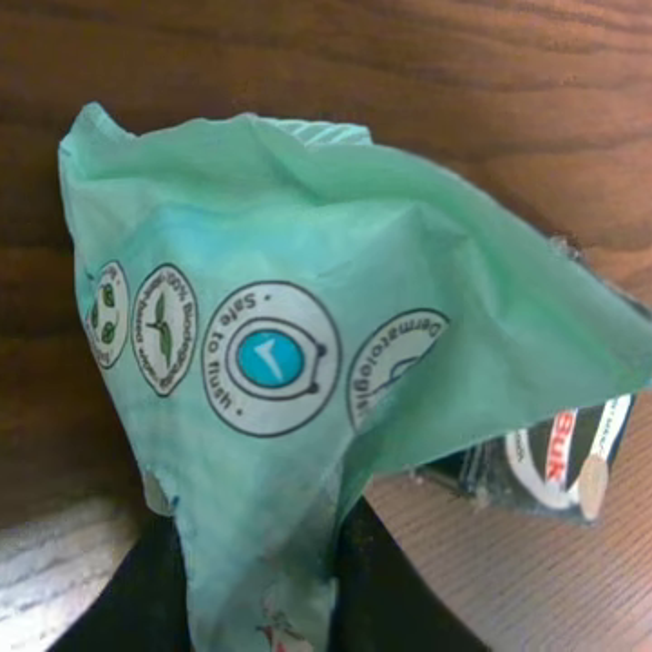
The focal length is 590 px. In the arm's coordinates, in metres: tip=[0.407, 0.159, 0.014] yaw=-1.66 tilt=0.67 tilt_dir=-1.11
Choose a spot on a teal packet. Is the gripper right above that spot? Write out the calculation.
Teal packet: pixel (343, 325)
Where the gripper would land: (250, 539)
Error right in the image ≈ -0.002 m
Error up in the image ≈ 0.036 m
Image right, in the arm's axes = (cos(yaw), sin(yaw)) = (cos(-1.66), sin(-1.66)) = (-0.089, -0.996)
Image up, in the arm's axes = (-sin(yaw), cos(yaw)) = (0.996, -0.089)
Move = error right × image right + error up × image up = -0.002 × (-0.089, -0.996) + 0.036 × (0.996, -0.089) = (0.036, -0.001) m
Target = tip + move = (0.407, 0.159) + (0.036, -0.001) = (0.443, 0.158) m
Distance to move = √(0.036² + (-0.001)²) = 0.036 m
Lined up (within 0.02 m)? 0.036 ≥ 0.02, so no
